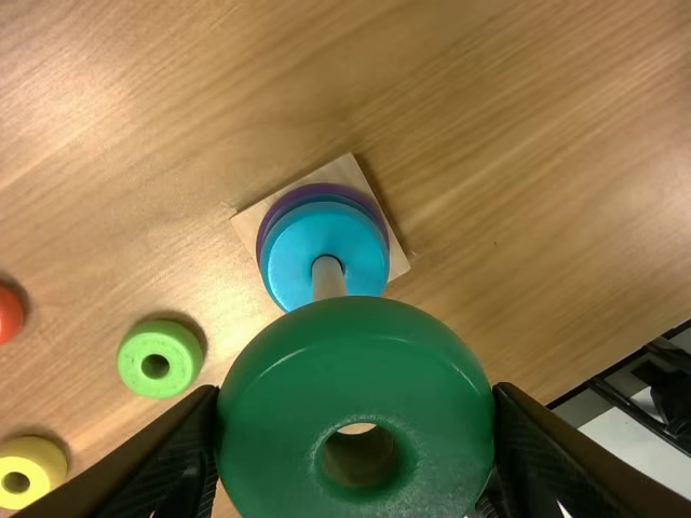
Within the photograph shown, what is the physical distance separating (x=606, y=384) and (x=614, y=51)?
10.04 inches

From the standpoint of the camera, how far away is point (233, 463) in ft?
0.26

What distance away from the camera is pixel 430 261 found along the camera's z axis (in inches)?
11.51

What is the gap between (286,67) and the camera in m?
0.25

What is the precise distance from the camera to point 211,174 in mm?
263

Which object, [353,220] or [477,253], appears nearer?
[353,220]

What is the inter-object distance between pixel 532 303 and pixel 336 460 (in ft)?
0.84

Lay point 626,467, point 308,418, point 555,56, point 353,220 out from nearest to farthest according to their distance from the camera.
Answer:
point 626,467 < point 308,418 < point 353,220 < point 555,56

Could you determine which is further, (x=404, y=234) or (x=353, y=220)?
(x=404, y=234)

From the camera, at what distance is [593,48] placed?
268mm

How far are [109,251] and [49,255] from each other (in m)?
0.04

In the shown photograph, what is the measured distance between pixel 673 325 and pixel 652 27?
21.6cm

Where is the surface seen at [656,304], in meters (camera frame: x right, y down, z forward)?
(0.235, 0.037, 0.319)

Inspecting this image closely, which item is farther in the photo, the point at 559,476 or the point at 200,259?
the point at 200,259

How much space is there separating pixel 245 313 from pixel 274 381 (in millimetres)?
218

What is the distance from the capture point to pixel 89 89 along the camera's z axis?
24.4cm

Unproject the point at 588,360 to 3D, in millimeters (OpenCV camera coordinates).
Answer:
(186, 81, 325)

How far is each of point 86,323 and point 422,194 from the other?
0.24 metres

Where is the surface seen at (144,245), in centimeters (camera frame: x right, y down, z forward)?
(-13.2, -0.7, 27.0)

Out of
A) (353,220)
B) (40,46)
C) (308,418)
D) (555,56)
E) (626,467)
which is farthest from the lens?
(555,56)

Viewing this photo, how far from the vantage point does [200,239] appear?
0.27 meters

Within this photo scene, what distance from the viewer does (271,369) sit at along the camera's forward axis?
7.7cm

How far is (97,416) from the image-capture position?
0.30 m
